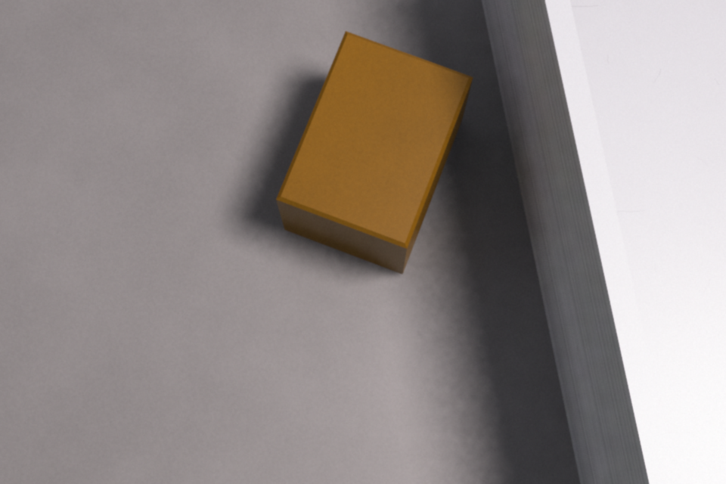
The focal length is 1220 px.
The distance between the lens and the spot at pixel <664, 373> is twelve inches.
The spot at pixel <427, 227> is at a depth of thirteen inches.
The distance from the camera to the spot at pixel <631, 150> comes out to thirteen inches.
The camera sees the block @ <373, 152> at a depth of eleven inches.
The direct distance between the spot at pixel <664, 373> and the block @ <373, 152> works out to four inches.
The spot at pixel <685, 424> and the spot at pixel <676, 218> sit about two inches from each other.
Measured from the camera, the spot at pixel <451, 76> is twelve inches away.
The estimated depth of the spot at pixel <676, 218> from the camera is thirteen inches.
